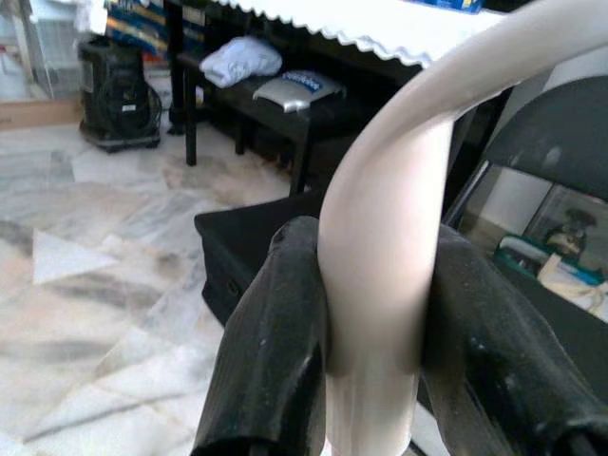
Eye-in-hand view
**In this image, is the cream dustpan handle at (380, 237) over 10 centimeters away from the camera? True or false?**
False

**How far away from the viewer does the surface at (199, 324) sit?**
92.9 centimeters

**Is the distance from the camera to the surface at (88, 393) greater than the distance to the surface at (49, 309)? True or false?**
False

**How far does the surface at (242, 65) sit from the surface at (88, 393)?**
93.3 centimeters

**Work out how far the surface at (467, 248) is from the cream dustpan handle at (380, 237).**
2.1 centimeters

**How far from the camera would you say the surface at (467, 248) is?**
7.1 centimeters

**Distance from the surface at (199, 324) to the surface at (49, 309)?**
34.9 centimeters

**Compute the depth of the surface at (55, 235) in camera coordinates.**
110.0 centimeters

